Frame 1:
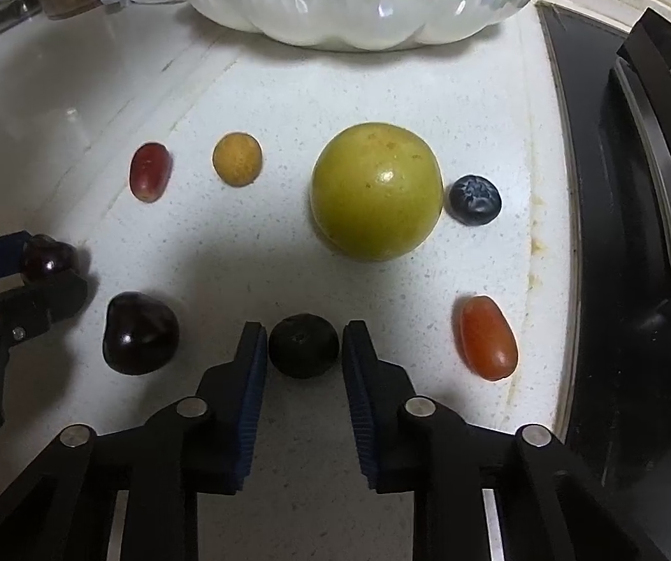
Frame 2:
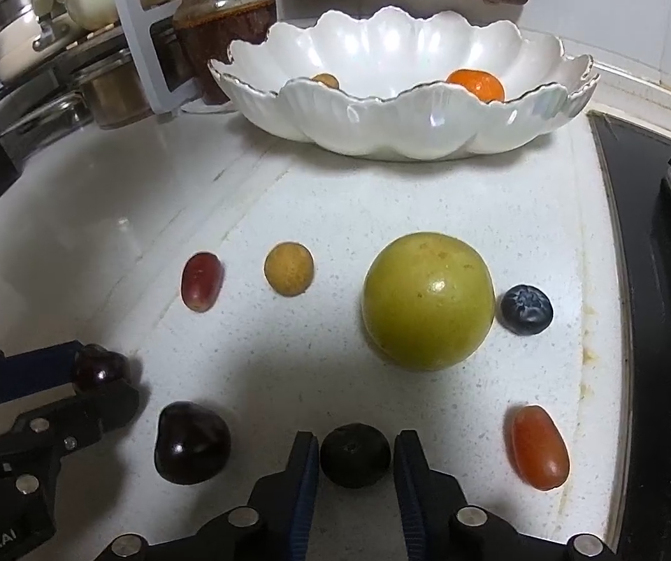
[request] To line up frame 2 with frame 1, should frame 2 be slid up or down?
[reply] Up.
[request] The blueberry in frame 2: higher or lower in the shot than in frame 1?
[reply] Lower.
